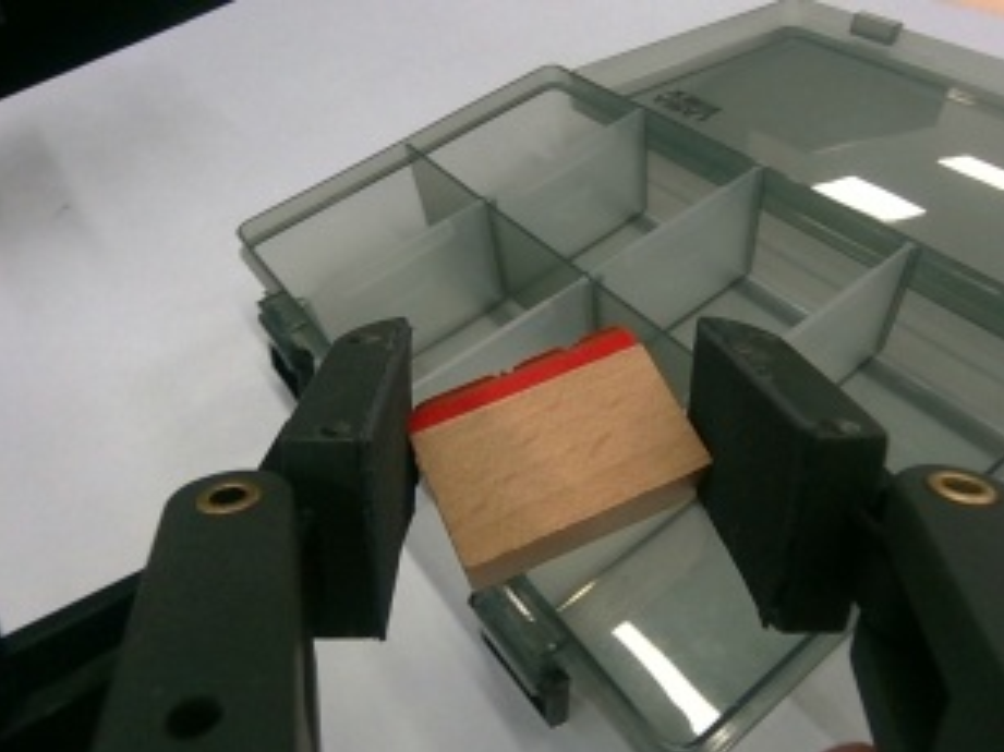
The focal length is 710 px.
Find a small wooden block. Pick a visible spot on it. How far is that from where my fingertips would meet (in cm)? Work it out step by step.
Where the fingertips would meet: pixel (558, 433), depth ≈ 11.2 cm
Small wooden block: pixel (557, 446), depth ≈ 9.3 cm
Ahead = object depth - fingertip depth = 9.3 - 11.2 = -1.9 cm
Right of the fingertips ≈ -0.2 cm
Down from the fingertips ≈ 0.1 cm
Distance = sqrt(ahead^2 + right^2 + down^2) = sqrt((-1.9)^2 + (-0.2)^2 + 0.1^2) = 1.9 cm
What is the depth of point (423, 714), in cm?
16.2
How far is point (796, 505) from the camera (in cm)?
7.4
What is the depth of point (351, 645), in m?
0.175
